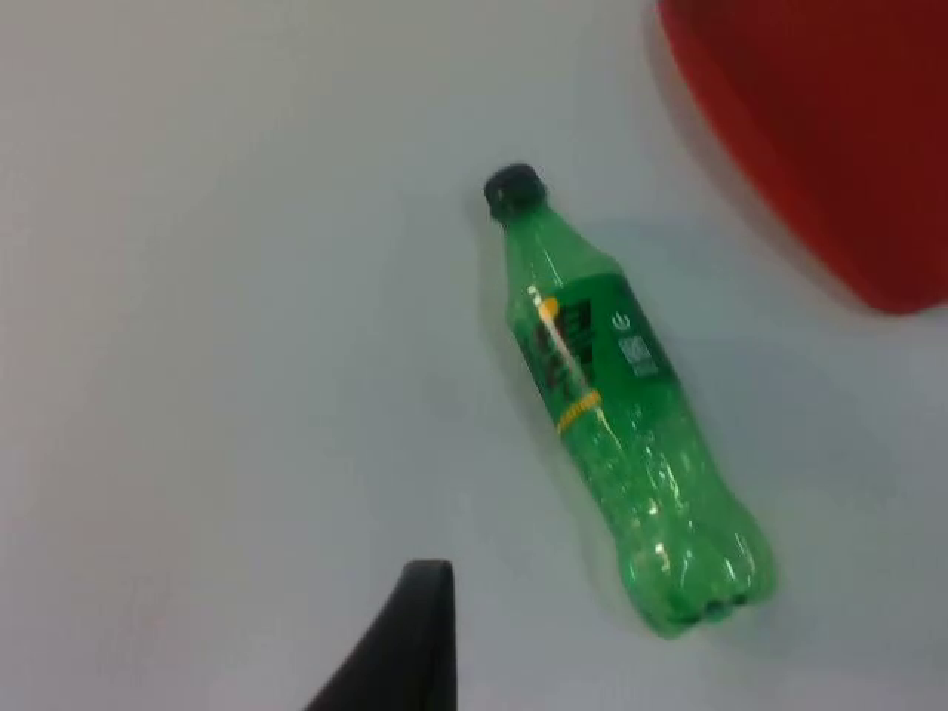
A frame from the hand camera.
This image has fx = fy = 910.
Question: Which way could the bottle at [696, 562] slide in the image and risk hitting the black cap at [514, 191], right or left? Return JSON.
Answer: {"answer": "left"}

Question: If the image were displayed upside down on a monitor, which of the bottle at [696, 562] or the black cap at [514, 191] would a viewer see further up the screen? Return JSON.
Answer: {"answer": "the bottle"}

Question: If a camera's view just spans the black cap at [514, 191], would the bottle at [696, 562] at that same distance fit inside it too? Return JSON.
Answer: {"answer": "no"}

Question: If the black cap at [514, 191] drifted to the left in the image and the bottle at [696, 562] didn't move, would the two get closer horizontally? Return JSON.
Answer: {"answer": "no"}

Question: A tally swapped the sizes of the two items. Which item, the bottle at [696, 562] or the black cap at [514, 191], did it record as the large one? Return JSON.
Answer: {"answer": "the black cap"}

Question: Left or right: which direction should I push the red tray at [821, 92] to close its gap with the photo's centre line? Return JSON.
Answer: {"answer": "left"}

